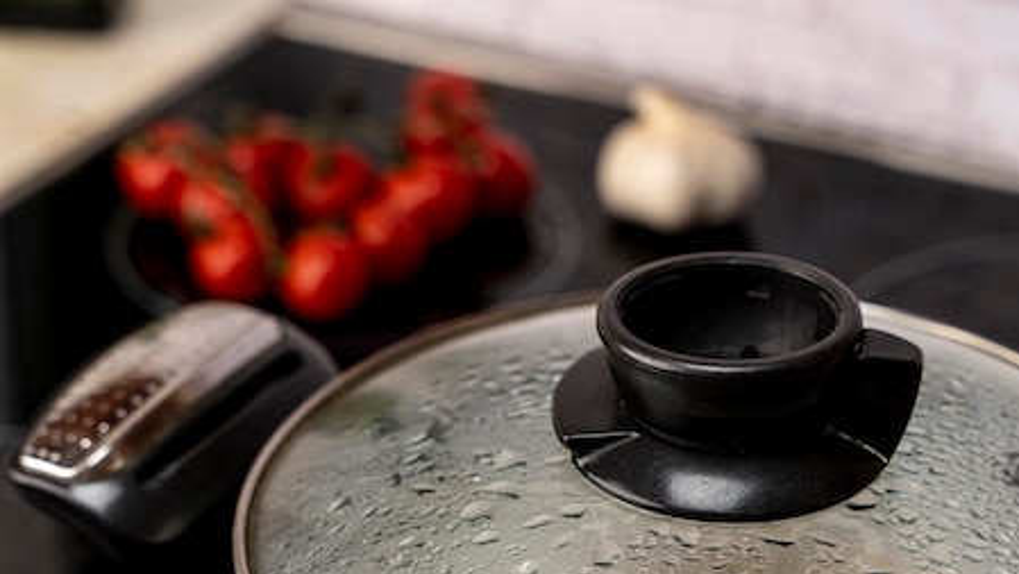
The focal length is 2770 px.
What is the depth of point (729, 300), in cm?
59.9
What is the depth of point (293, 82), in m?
1.010
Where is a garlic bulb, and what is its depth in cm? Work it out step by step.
Location: (675, 166)
Endpoints: (602, 153), (759, 182)
Size in the image = sqrt((759 - 602)**2 + (182 - 153)**2) = 160 px
True size ~ 5.2 cm
Distance = focal length * true size / size in the image = 2770 * 5.2 / 160 = 90.0 cm
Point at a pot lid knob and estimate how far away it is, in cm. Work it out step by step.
Location: (736, 391)
Endpoints: (554, 395), (918, 386)
Size in the image = sqrt((918 - 554)**2 + (395 - 386)**2) = 364 px
True size ~ 7.6 cm
Distance = focal length * true size / size in the image = 2770 * 7.6 / 364 = 57.8 cm
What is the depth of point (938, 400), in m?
0.619
